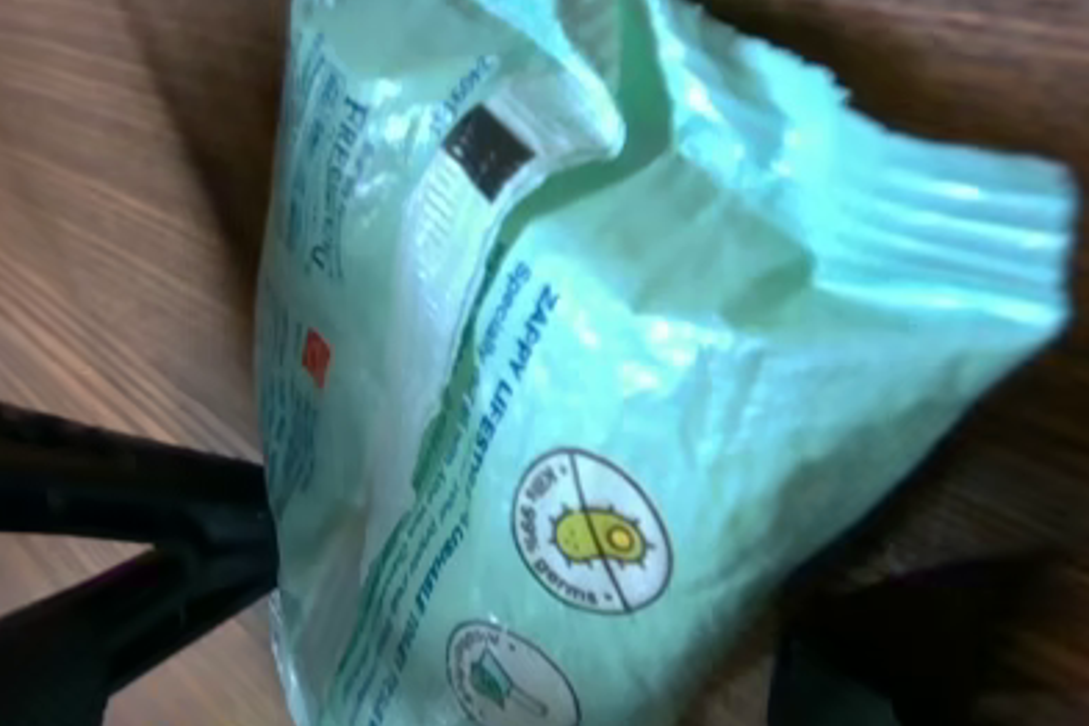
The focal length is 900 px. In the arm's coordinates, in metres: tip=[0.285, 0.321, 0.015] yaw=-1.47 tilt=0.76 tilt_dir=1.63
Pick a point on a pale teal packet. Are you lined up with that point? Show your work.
Pale teal packet: at (652, 295)
Spot straight below the gripper: (435, 660)
Gap right in the picture ≈ 0.022 m
Gap up in the picture ≈ 0.047 m
Picture right, in the arm's axes = (cos(yaw), sin(yaw)) = (cos(-1.47), sin(-1.47)) = (0.101, -0.995)
Picture up, in the arm's axes = (-sin(yaw), cos(yaw)) = (0.995, 0.101)
Move = gap right × picture right + gap up × picture up = 0.022 × (0.101, -0.995) + 0.047 × (0.995, 0.101) = (0.049, -0.017) m
Target = tip + move = (0.285, 0.321) + (0.049, -0.017) = (0.334, 0.304) m
Distance to move = √(0.049² + (-0.017)²) = 0.052 m
Lined up (within 0.02 m)? 0.052 ≥ 0.02, so no
